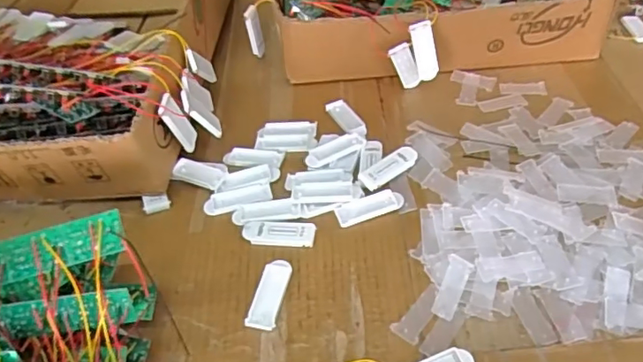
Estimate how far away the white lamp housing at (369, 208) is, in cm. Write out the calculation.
Edges: (336, 218), (403, 196)
Real size: about 5.8 cm
Size in pixels = sqrt((403 - 336)^2 + (218 - 196)^2) = 71 px
Focal length: about 540 px
Depth = focal length * real size / size in pixels = 540 * 5.8 / 71 = 44.1 cm
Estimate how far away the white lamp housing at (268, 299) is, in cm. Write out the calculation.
Edges: (279, 259), (258, 329)
Real size: about 5.5 cm
Size in pixels = sqrt((279 - 258)^2 + (329 - 259)^2) = 73 px
Depth = focal length * real size / size in pixels = 540 * 5.5 / 73 = 40.7 cm
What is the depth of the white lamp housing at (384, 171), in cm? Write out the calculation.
Edges: (363, 184), (416, 151)
Real size: about 5.5 cm
Size in pixels = sqrt((416 - 363)^2 + (184 - 151)^2) = 62 px
Depth = focal length * real size / size in pixels = 540 * 5.5 / 62 = 47.9 cm
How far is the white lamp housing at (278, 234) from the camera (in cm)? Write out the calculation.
Edges: (241, 232), (315, 235)
Real size: about 6.0 cm
Size in pixels = sqrt((315 - 241)^2 + (235 - 232)^2) = 74 px
Depth = focal length * real size / size in pixels = 540 * 6.0 / 74 = 43.8 cm
